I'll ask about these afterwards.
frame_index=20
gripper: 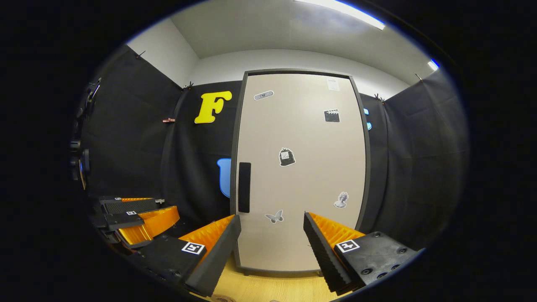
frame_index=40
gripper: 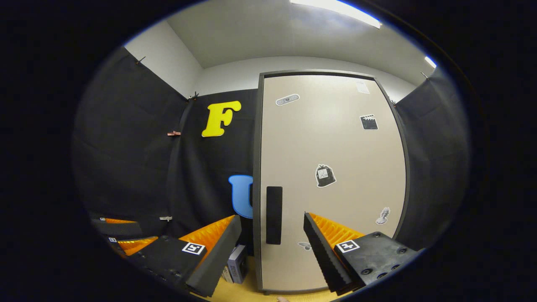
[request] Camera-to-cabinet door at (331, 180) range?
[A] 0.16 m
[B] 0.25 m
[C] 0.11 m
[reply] B
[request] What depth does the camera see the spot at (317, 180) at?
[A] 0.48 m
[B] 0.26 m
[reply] B
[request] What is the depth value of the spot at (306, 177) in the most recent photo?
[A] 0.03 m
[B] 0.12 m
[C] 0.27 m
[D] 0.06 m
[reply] C
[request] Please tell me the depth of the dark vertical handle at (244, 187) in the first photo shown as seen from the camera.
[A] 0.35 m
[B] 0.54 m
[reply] A
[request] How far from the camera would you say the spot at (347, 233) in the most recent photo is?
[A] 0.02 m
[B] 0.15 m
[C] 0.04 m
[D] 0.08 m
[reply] D
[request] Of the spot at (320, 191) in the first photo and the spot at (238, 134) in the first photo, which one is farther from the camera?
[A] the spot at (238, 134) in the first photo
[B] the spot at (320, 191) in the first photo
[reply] A
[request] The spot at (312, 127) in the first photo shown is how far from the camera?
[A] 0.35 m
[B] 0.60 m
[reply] A
